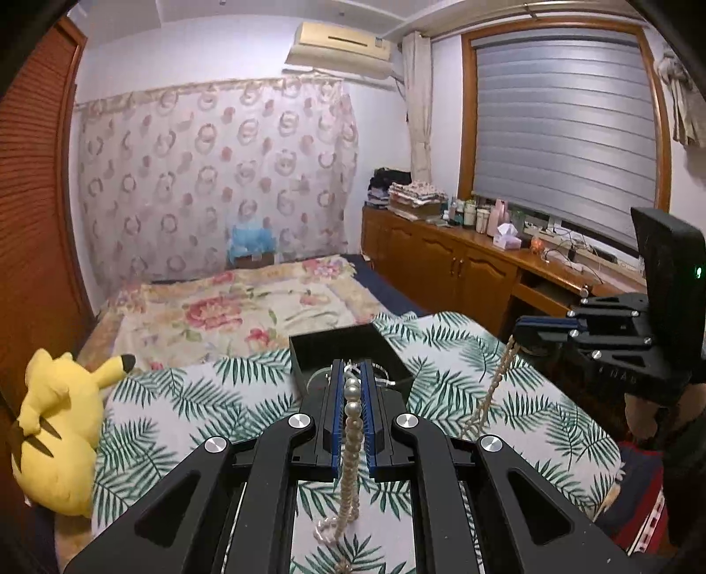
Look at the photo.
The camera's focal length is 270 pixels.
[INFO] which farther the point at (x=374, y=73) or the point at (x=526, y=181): The point at (x=374, y=73).
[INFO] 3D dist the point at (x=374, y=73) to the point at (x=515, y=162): 1.4m.
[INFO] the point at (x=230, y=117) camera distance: 1.5m.
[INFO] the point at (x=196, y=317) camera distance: 1.0m.
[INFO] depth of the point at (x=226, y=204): 1.8m.
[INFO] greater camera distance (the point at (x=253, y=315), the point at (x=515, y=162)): The point at (x=515, y=162).
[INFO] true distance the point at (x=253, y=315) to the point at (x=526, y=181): 1.8m.
